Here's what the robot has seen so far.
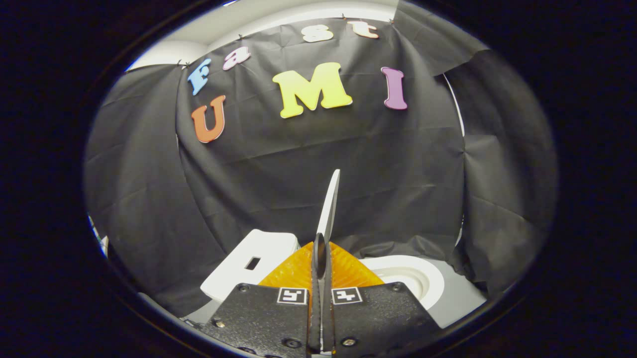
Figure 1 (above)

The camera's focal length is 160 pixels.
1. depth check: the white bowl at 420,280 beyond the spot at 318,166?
no
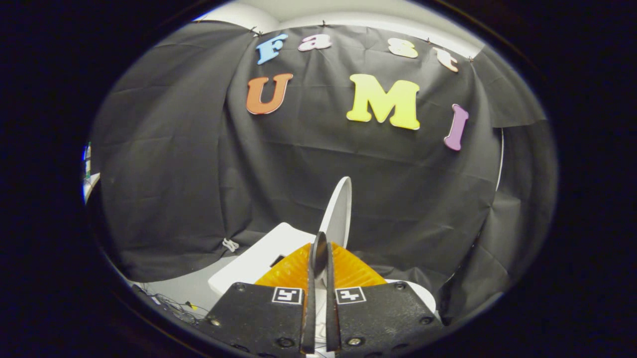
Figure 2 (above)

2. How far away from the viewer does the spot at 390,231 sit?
approx. 91.8 cm
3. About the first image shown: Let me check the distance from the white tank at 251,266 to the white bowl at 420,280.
approx. 57.3 cm
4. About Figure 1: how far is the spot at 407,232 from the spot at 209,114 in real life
approx. 169.3 cm
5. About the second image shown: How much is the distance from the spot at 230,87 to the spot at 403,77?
approx. 110.1 cm
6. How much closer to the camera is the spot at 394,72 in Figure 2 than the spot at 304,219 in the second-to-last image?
39.4 cm
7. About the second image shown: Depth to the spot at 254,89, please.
approx. 81.6 cm
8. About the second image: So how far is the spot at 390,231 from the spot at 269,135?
approx. 103.6 cm
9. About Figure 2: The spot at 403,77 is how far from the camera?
approx. 62.7 cm
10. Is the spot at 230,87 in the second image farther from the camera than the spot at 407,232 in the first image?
no
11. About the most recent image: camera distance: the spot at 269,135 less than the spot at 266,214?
yes
